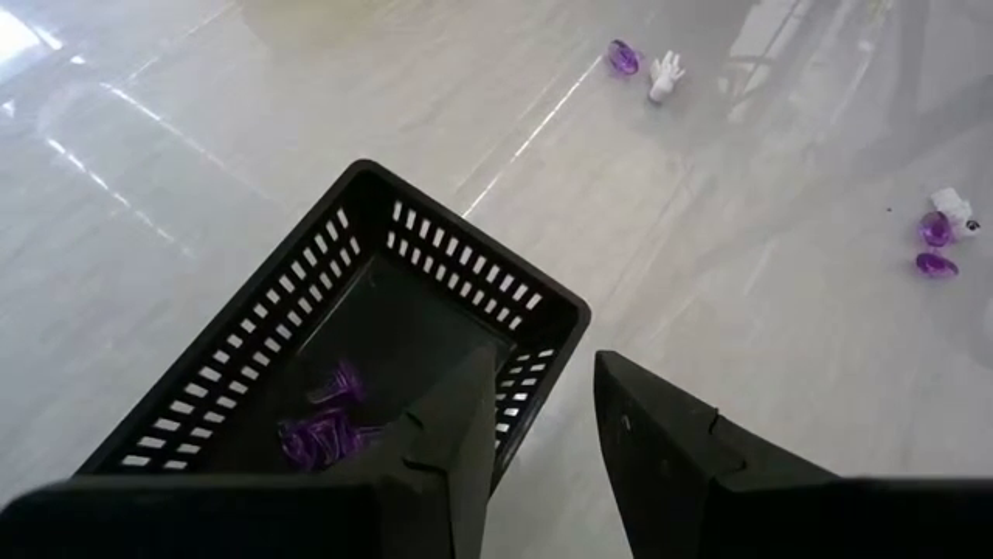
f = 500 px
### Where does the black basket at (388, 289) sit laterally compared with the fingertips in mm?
Left 63 millimeters

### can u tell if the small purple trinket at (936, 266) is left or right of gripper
Right

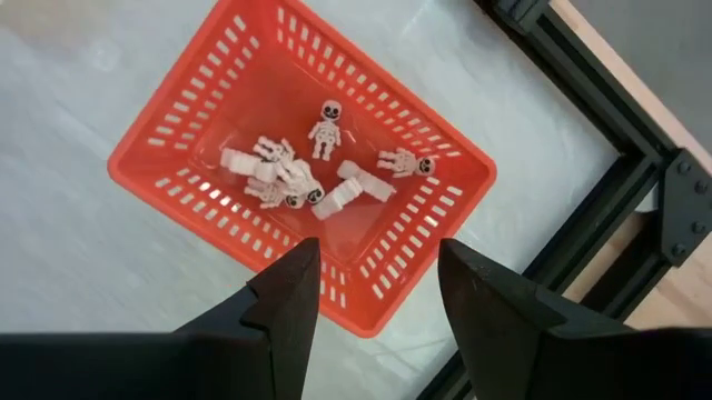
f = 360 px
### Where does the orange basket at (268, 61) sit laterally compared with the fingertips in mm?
Left 61 millimeters

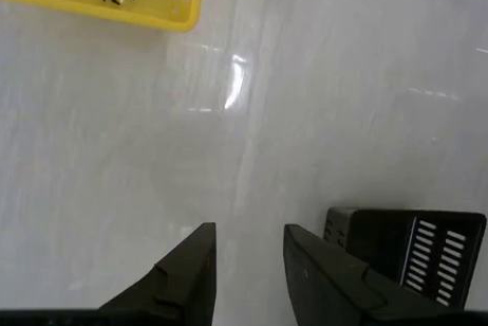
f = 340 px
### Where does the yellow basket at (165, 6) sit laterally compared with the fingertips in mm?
Left 46 millimeters

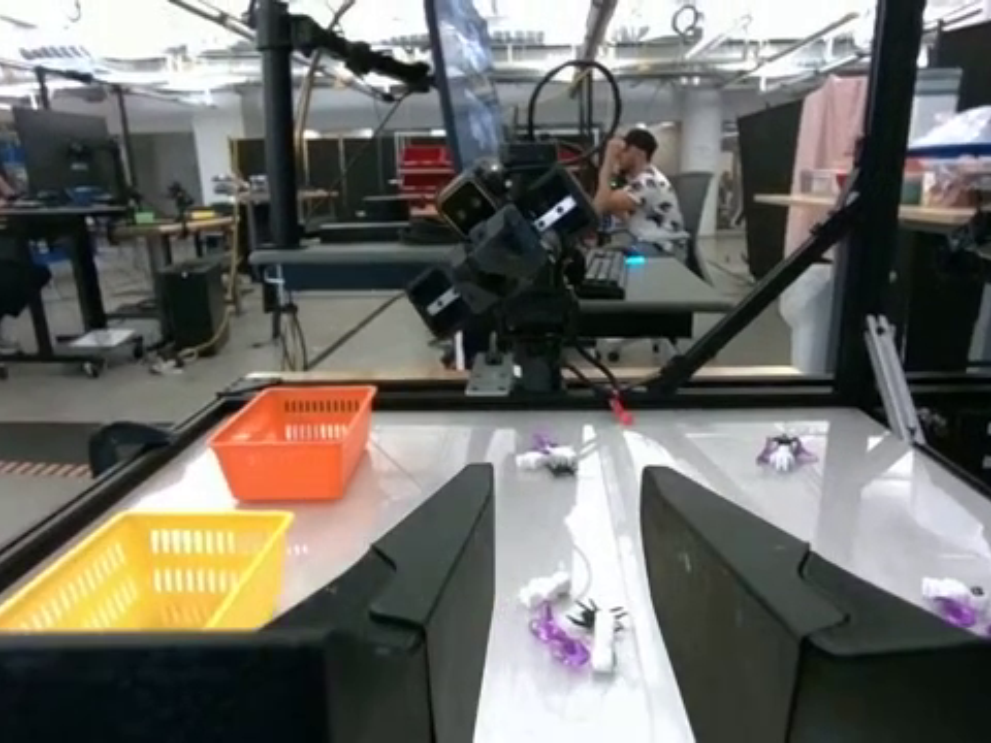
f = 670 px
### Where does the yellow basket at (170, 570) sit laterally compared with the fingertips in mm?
Left 224 millimeters

